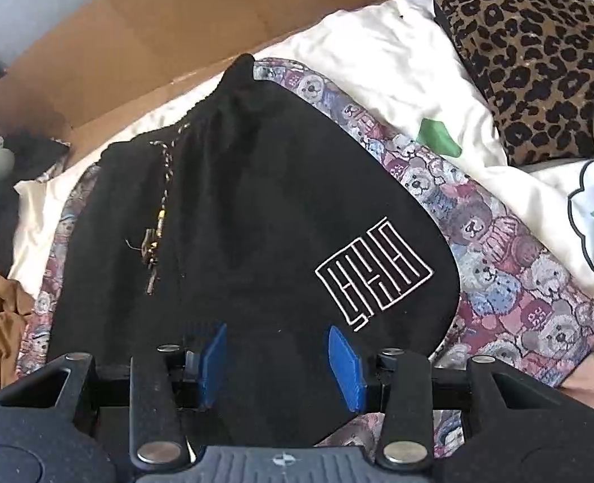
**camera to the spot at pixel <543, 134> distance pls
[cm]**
Roughly 32.7 centimetres.

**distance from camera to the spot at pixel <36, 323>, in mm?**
Roughly 526 millimetres.

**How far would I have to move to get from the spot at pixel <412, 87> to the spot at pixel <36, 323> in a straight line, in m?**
Roughly 0.597 metres.

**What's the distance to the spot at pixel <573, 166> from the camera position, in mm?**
Roughly 317 millimetres.

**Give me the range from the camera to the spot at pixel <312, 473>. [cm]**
Roughly 5.4 centimetres.

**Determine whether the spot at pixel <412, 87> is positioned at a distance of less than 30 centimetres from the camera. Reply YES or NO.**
NO.

